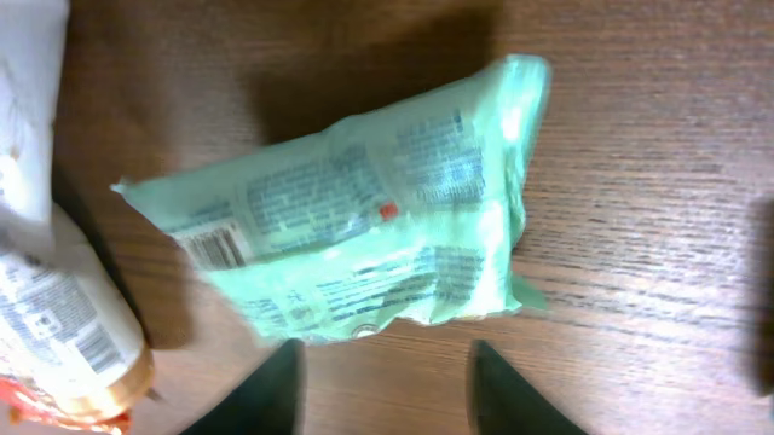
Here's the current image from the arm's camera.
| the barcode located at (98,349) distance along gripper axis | 6.4 cm |
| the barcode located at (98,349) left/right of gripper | left |
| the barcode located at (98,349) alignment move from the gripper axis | 13.1 cm left, 5.9 cm down |
